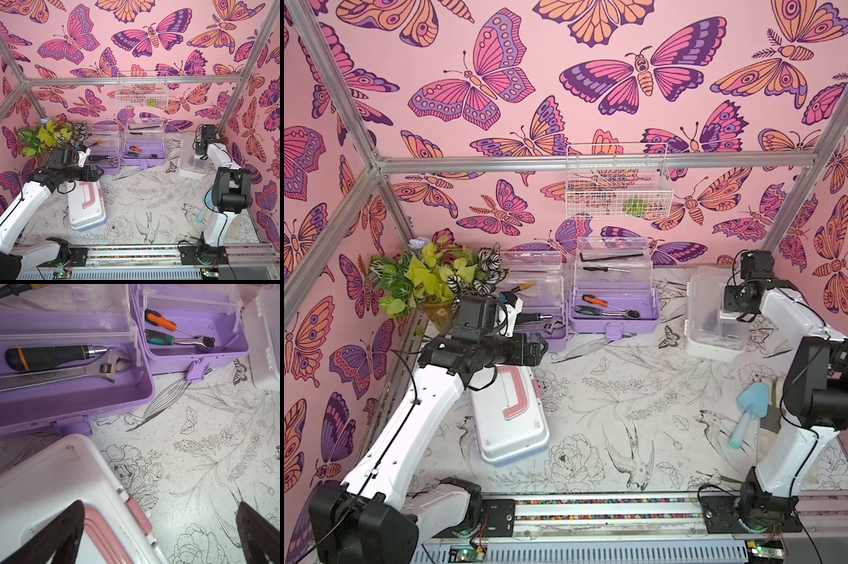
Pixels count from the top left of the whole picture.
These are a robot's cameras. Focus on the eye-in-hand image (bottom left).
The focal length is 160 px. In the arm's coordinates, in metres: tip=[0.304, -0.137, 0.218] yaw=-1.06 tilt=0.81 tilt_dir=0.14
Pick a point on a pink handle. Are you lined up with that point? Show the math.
Pink handle: at (106, 536)
Going straight down, the gripper lands at: (121, 482)
Offset right in the picture: about -0.026 m
Offset up in the picture: about -0.038 m
Picture right, in the arm's axes = (cos(yaw), sin(yaw)) = (cos(-1.06), sin(-1.06)) = (0.489, -0.872)
Picture up, in the arm's axes = (-sin(yaw), cos(yaw)) = (0.872, 0.489)
Move = offset right * picture right + offset up * picture up = -0.026 * (0.489, -0.872) + (-0.038) * (0.872, 0.489) = (-0.046, 0.004) m
Goal = tip + move = (0.304, -0.137) + (-0.046, 0.004) = (0.258, -0.133) m
Length of the move = sqrt((-0.046)^2 + 0.004^2) = 0.046 m
Lined up (within 0.02 m)? 0.046 >= 0.02, so no
